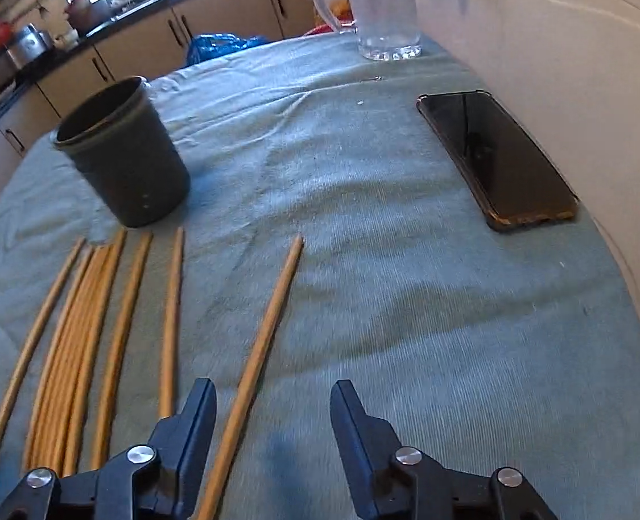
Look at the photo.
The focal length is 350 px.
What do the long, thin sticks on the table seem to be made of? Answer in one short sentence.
They seem to be made of wood or bamboo.
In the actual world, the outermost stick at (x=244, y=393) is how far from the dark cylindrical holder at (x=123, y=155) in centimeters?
Around 17.5 centimetres
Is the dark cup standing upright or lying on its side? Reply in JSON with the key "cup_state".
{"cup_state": "upright"}
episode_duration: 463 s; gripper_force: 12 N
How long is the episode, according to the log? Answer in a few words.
463 seconds
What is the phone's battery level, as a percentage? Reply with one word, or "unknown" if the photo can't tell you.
unknown
